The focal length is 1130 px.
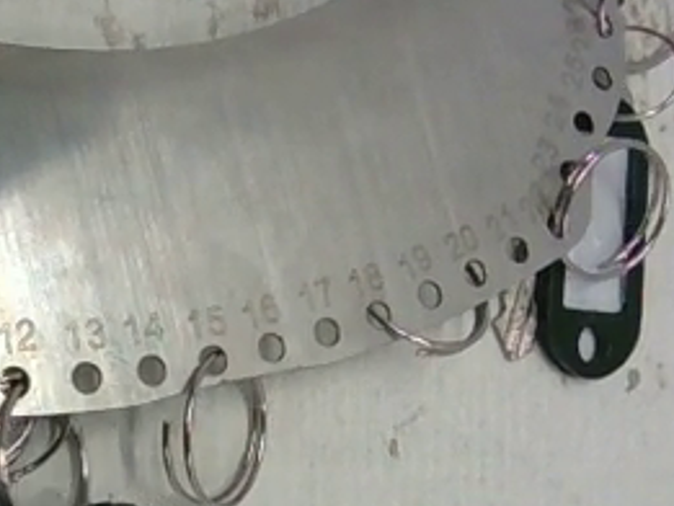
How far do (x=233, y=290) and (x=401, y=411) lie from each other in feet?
0.122

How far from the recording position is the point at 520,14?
203 millimetres

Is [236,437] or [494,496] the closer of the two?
[236,437]

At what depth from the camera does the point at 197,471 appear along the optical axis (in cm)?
16.3

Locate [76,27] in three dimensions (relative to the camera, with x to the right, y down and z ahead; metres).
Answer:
(-0.038, -0.033, 0.163)

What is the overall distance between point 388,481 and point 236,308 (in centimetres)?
4.0

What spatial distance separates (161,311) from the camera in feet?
0.515

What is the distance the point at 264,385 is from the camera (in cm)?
17.1

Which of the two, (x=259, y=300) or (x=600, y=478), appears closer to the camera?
(x=259, y=300)

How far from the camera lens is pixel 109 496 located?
0.508ft

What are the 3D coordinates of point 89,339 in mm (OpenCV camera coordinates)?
(-33, 11, 150)

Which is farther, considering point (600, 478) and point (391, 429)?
point (600, 478)

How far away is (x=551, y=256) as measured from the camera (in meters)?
0.195

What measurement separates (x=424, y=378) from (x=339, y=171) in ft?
0.118

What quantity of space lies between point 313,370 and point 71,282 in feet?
0.141

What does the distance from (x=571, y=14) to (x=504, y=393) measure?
6.5 centimetres

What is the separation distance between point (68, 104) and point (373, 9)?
0.055m

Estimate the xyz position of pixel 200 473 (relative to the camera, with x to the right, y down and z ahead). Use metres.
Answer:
(-0.020, 0.032, 0.163)

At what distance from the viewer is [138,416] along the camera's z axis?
6.25 inches

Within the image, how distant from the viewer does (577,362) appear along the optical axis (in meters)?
0.200

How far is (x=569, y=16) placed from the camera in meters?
0.208
